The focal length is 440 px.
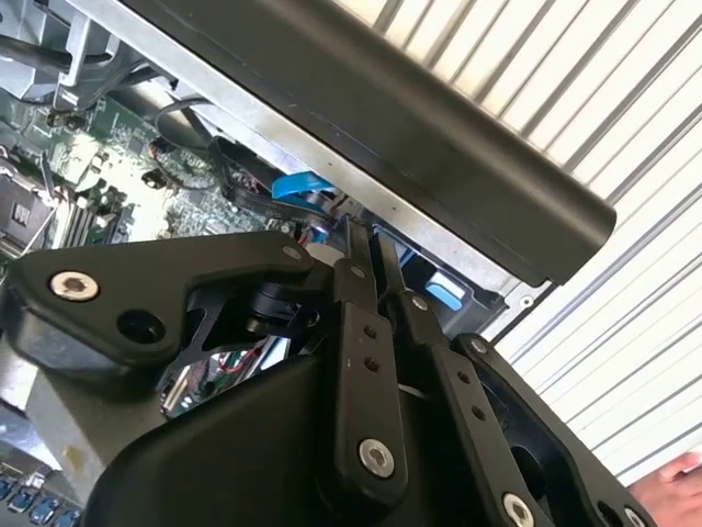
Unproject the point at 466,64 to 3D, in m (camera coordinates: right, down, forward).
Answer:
(0.076, -0.128, 0.280)

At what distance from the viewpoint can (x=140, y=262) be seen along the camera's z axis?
0.269ft

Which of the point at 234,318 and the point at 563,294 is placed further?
the point at 563,294

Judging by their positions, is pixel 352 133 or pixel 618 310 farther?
pixel 618 310

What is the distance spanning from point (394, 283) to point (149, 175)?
0.270m

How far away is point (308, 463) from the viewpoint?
0.067 meters

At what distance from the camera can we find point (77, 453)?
0.208 ft

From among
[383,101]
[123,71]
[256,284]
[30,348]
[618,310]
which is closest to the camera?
[30,348]

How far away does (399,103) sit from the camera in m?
0.144

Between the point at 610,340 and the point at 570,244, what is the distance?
0.802 feet

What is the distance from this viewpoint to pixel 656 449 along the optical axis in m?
0.385

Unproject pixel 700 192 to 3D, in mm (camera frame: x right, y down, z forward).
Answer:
(232, -46, 285)

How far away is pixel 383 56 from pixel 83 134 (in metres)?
0.297

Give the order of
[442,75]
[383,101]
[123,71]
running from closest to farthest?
[383,101] < [123,71] < [442,75]

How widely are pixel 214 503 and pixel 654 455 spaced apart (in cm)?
46.6

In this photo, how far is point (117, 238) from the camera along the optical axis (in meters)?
0.374

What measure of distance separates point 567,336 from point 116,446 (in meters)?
0.361

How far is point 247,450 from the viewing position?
65 millimetres

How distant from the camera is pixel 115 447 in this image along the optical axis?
0.063 metres

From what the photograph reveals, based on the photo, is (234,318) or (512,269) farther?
(512,269)

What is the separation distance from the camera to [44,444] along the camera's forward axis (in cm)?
7.0

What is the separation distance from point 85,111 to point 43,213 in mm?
107

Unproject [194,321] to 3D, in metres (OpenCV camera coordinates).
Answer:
(-0.034, 0.013, 0.094)
